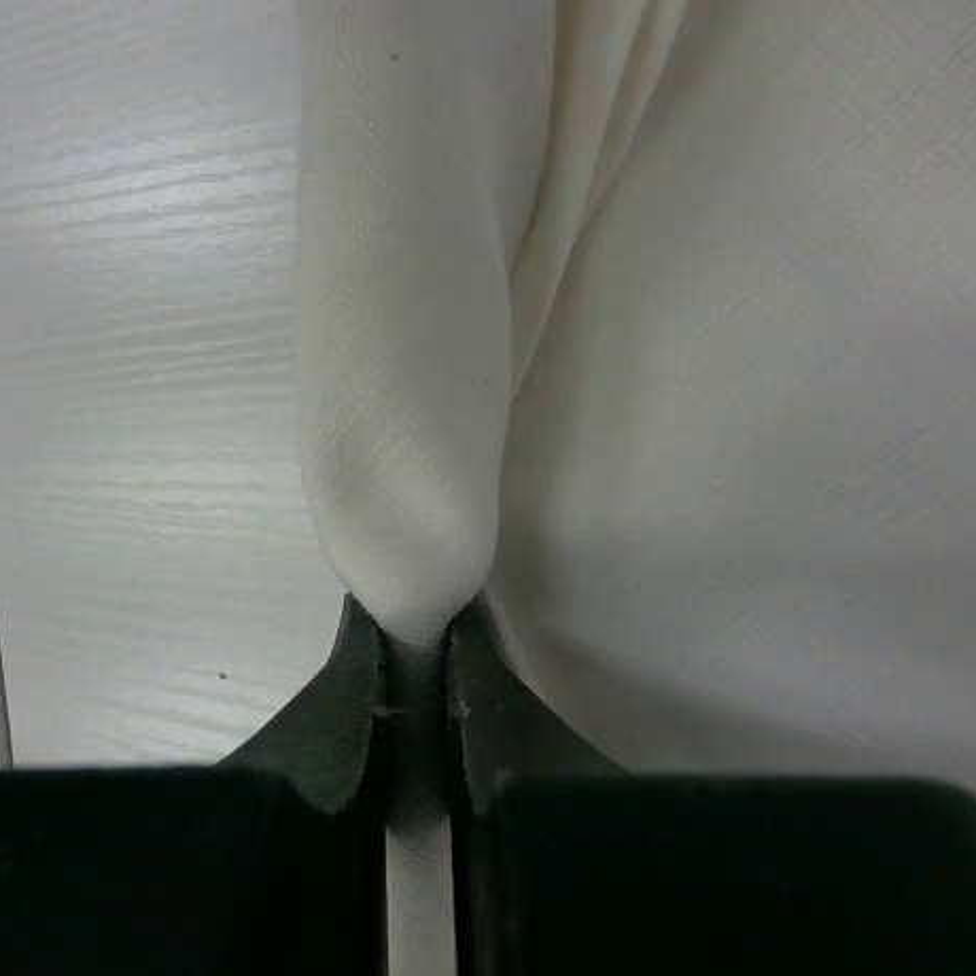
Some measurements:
The range from the camera to the cloth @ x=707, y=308 is 12 cm.
The left-right offset of the cloth with respect to the end effector is 4 cm to the right.
